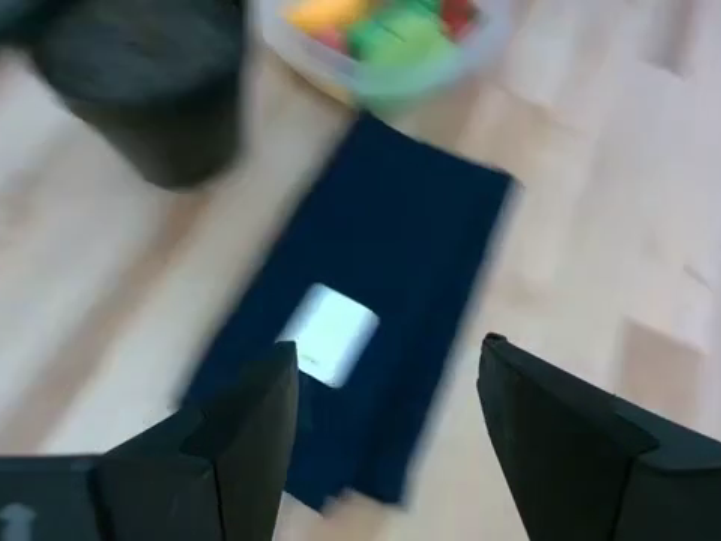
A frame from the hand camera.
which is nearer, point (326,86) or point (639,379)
point (639,379)
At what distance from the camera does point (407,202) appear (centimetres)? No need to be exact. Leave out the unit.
31
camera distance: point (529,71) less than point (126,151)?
No.
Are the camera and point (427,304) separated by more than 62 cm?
No.
